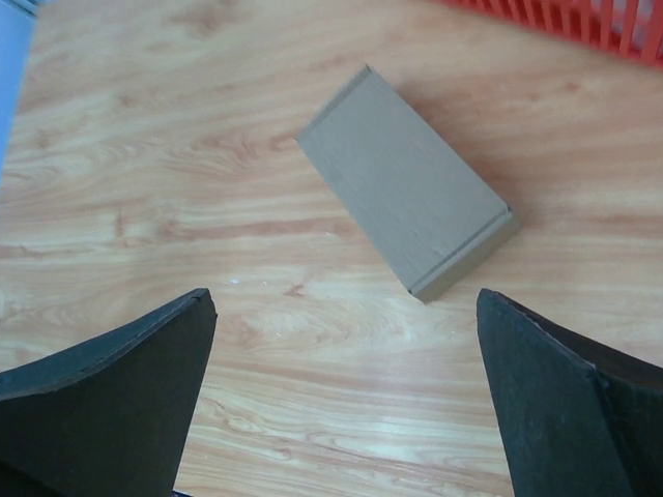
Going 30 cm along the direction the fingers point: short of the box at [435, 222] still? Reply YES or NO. NO
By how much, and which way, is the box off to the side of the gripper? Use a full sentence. The sideways correction needed to align the end effector with the box is 7.1 cm right.
